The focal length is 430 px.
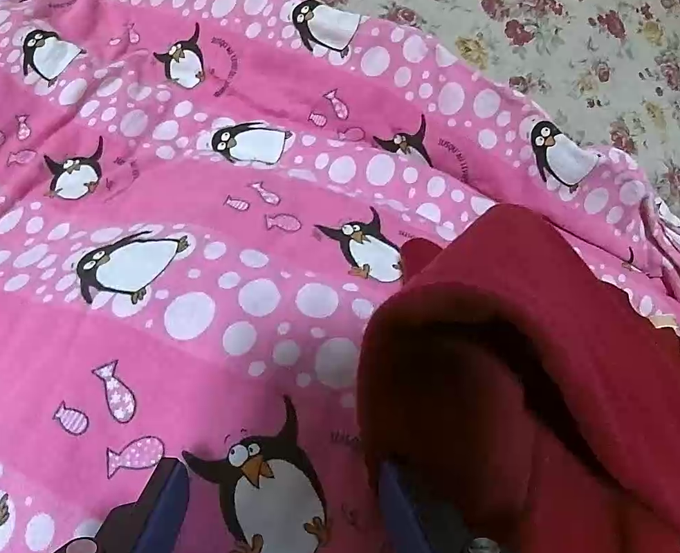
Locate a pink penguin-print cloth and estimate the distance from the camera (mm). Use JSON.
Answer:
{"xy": [63, 252], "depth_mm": 182}

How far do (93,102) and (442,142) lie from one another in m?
0.247

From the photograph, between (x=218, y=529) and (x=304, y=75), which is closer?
(x=218, y=529)

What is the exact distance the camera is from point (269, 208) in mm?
227

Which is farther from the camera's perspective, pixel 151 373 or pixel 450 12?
pixel 450 12

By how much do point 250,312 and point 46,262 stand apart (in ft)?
0.364

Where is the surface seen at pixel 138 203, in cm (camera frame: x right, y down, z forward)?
(-11.0, -4.4, 21.8)

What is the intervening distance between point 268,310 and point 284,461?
0.216 ft

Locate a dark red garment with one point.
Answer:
[595, 391]

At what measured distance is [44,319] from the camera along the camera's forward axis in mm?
147

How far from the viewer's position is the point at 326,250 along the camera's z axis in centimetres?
21.5

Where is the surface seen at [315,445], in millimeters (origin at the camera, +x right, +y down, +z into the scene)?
(-8, 57, 137)

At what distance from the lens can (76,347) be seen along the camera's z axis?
5.51 inches

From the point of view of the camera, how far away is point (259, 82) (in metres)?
0.299

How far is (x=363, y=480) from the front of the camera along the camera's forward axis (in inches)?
5.18

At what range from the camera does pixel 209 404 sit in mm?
139

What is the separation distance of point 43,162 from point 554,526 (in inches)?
13.27

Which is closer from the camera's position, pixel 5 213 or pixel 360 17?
pixel 5 213

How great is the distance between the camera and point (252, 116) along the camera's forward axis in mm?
298
